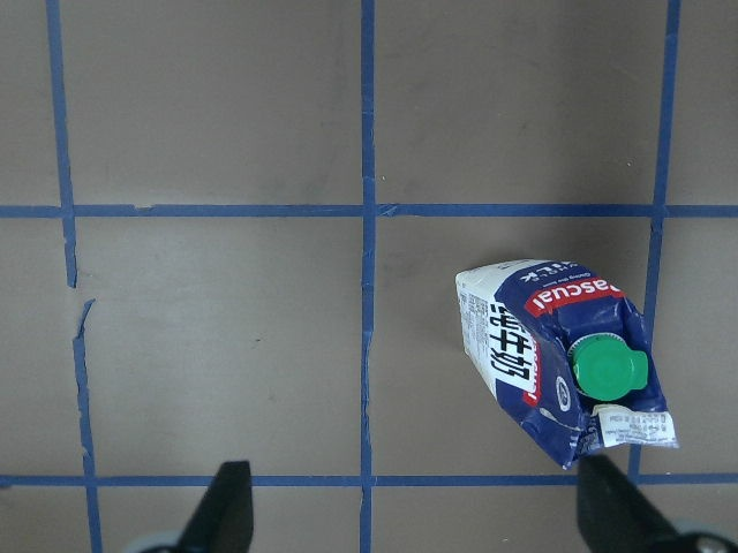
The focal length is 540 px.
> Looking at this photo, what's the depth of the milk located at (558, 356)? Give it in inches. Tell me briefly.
Estimated at 10.5 inches.
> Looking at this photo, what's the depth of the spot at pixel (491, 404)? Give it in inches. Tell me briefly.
Estimated at 18.4 inches.
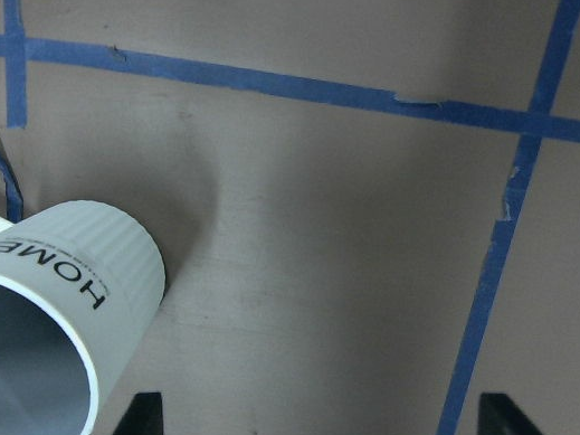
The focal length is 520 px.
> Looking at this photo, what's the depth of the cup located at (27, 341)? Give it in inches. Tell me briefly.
Estimated at 9.8 inches.
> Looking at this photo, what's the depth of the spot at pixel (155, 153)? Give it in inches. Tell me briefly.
Estimated at 9.8 inches.
